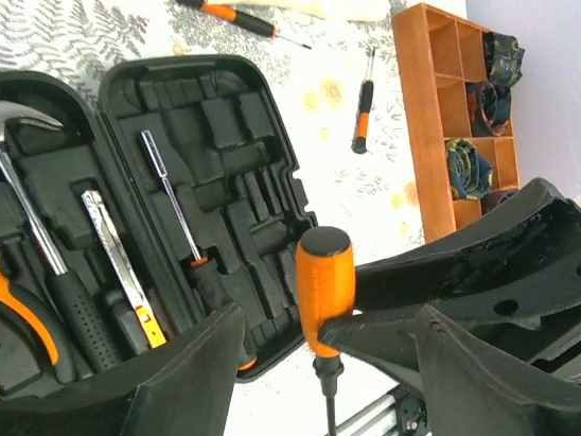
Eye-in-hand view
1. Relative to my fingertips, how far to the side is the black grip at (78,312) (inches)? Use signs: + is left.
6.3
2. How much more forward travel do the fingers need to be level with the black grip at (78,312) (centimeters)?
6.0
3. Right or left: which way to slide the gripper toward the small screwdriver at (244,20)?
left
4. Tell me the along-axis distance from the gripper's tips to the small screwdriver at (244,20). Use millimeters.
322
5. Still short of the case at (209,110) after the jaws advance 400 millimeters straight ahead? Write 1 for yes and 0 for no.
0
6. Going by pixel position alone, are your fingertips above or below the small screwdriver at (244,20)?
below
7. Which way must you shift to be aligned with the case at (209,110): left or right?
left
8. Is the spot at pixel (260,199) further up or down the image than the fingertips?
up
